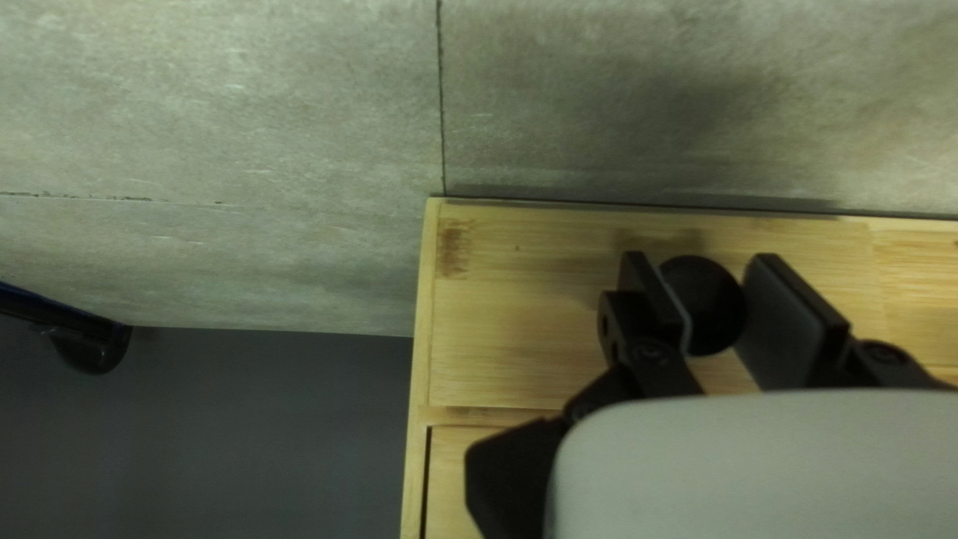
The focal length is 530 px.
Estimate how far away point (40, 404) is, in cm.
51.7
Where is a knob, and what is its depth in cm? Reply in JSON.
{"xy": [706, 304], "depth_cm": 15.5}
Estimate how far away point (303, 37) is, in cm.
12.8
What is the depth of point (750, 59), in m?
0.130
